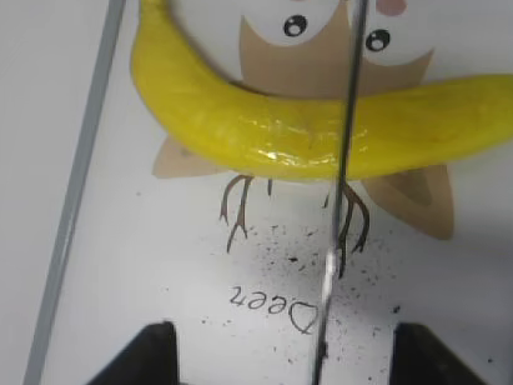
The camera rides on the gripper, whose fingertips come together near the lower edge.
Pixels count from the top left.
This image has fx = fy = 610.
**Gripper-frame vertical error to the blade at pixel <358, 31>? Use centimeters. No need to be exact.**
up: 5 cm

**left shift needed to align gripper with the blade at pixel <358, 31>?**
no

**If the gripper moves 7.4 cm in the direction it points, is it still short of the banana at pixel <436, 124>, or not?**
yes

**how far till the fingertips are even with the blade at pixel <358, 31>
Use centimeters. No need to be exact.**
~19 cm

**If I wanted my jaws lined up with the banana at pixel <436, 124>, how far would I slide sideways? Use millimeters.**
right: 62 mm

